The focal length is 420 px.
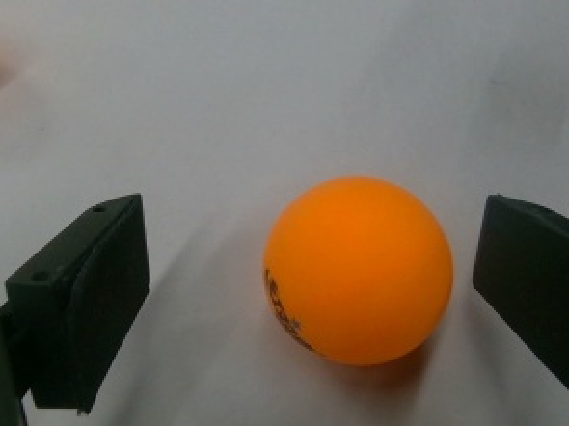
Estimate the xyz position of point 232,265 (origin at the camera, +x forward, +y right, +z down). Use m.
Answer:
(0.114, -0.014, 0.014)

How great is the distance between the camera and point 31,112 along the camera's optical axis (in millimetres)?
139

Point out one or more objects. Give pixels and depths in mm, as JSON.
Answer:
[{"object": "orange ball", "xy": [357, 270], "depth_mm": 76}]

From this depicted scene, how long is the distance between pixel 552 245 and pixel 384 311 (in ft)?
0.10

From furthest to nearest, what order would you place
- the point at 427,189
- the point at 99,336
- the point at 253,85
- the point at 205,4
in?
the point at 205,4, the point at 253,85, the point at 427,189, the point at 99,336

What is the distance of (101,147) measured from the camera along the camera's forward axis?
0.435 feet

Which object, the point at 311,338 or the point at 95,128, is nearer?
the point at 311,338

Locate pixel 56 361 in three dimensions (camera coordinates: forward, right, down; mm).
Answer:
(61, -34, 22)

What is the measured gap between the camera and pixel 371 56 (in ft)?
0.53

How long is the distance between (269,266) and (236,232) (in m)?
0.04

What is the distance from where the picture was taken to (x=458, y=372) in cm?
10.2

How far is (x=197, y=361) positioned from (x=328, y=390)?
3.2 centimetres

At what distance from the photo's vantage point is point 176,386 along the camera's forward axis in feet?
0.32

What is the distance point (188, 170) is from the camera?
0.425 feet

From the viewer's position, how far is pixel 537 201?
129 millimetres

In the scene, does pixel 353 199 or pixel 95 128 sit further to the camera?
pixel 95 128

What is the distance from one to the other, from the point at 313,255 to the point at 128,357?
2.17 inches

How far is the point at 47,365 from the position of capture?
0.201 ft
